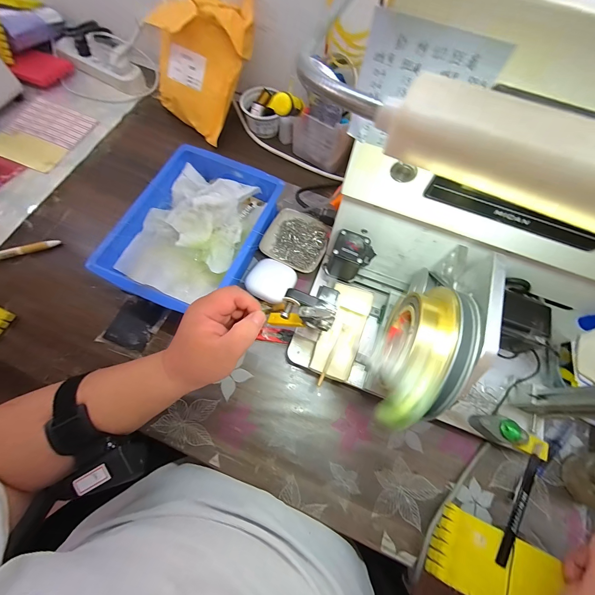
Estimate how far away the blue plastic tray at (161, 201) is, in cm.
42.2
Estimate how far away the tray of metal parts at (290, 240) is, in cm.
45.5
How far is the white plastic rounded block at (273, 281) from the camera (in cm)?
42.5
